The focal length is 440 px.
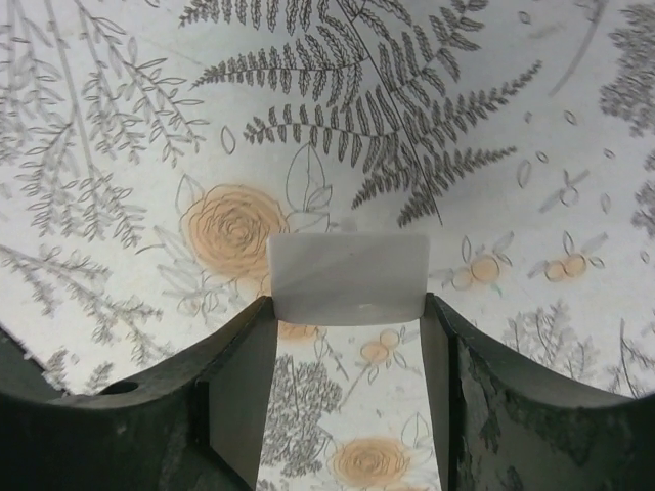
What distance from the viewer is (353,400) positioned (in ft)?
0.692

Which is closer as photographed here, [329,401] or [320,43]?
[320,43]

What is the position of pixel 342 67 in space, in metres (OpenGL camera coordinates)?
(0.005, 0.057, -0.142)

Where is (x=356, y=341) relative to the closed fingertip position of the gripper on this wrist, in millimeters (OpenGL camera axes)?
(6, -22, -45)

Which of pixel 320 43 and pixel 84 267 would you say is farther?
pixel 84 267

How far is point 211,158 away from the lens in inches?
6.18

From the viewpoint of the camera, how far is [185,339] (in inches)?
7.67

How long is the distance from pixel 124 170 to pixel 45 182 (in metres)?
0.029

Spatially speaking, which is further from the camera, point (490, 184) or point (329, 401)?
point (329, 401)

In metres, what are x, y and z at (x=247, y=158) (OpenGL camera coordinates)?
(-0.028, 0.030, -0.157)

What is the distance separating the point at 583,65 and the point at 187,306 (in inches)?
6.73

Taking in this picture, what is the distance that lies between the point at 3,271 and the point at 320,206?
12.9 cm

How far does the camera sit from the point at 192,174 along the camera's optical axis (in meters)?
0.160

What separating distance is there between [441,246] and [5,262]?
0.171 m

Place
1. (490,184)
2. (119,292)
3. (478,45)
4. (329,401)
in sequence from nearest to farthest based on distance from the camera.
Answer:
(478,45) → (490,184) → (119,292) → (329,401)

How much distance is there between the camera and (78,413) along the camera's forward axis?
0.036m

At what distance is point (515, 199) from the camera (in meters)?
0.161

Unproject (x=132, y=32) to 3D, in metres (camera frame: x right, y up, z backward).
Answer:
(-0.060, 0.066, -0.139)

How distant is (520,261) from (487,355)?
96 millimetres

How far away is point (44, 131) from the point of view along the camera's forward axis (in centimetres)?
15.4

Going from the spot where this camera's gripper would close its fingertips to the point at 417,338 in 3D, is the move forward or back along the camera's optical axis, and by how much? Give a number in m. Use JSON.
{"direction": "back", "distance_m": 0.048}

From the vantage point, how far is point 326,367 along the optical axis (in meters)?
0.201

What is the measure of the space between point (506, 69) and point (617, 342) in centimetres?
13.5

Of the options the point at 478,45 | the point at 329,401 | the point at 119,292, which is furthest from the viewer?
the point at 329,401

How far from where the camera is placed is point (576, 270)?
0.573 ft

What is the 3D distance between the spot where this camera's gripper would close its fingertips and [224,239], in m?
0.056

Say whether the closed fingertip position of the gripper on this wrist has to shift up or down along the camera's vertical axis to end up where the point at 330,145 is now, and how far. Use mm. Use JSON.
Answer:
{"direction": "up", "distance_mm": 54}
